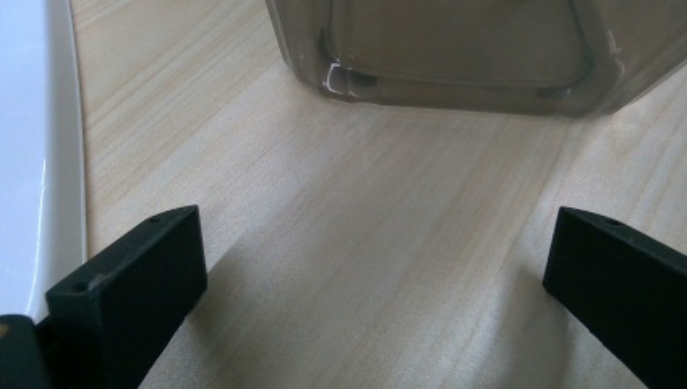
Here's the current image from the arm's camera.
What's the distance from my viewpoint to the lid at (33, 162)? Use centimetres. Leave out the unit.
11.2
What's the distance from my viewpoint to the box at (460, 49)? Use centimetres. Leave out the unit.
13.8
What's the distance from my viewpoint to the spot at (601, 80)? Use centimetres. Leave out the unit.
13.0
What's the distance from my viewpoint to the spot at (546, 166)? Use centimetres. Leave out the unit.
11.5
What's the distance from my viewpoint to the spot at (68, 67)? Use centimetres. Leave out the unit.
13.4
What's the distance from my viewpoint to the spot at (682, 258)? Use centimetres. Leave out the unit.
6.1
